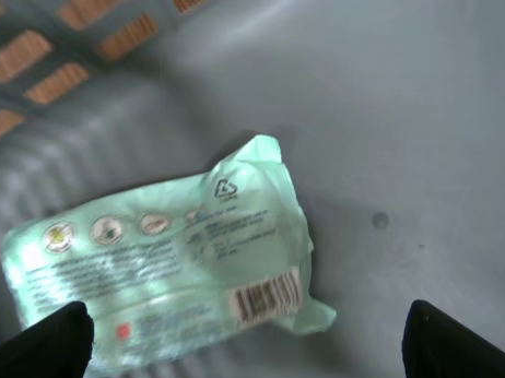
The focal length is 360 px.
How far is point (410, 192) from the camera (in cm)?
15.3
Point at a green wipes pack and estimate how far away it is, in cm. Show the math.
Pixel: (178, 255)
Edge pixels: (23, 324), (306, 228)
Size in the image = sqrt((306 - 23)^2 + (324 - 228)^2) = 299 px
Real size ≈ 12.4 cm
Depth = focal length * real size / size in the image = 360 * 12.4 / 299 = 14.9 cm
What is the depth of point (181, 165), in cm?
16.9
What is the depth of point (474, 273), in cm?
14.8
